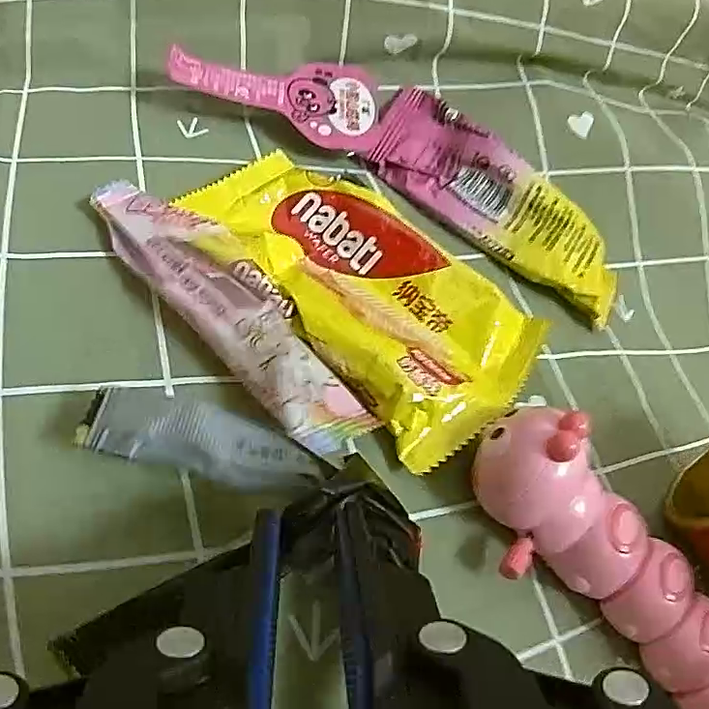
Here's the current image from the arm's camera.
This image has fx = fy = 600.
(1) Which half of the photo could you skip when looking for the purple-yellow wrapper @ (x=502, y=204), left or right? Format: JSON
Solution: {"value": "left"}
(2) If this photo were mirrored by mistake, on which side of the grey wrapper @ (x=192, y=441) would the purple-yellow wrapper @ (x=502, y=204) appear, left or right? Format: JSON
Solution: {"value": "left"}
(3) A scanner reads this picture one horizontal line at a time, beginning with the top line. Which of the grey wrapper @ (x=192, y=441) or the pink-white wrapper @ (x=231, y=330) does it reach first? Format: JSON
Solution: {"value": "the pink-white wrapper"}
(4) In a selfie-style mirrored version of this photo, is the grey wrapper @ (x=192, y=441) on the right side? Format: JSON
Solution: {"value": "yes"}
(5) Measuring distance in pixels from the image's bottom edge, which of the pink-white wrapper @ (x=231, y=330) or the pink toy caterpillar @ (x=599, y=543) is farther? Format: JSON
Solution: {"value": "the pink-white wrapper"}
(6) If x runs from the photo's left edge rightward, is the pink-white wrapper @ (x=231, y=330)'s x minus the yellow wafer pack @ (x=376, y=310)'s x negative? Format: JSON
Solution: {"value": "yes"}
